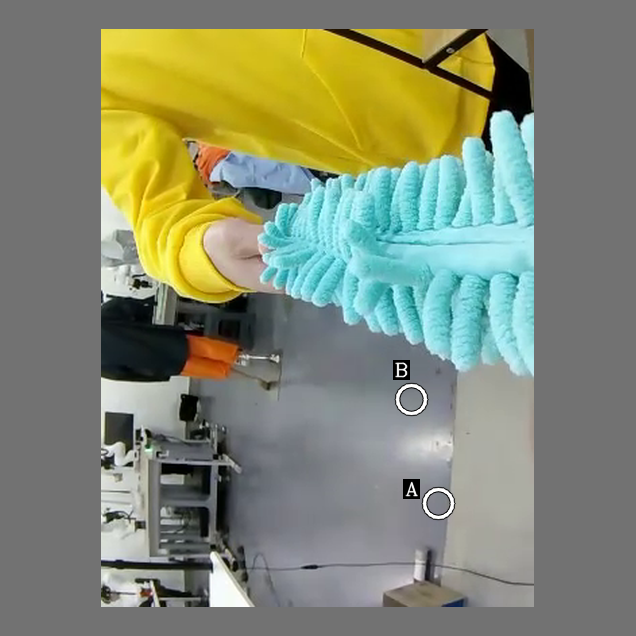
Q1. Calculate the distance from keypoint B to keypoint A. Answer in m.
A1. around 0.46 m

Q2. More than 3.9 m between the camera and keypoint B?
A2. no

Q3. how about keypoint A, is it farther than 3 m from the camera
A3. no

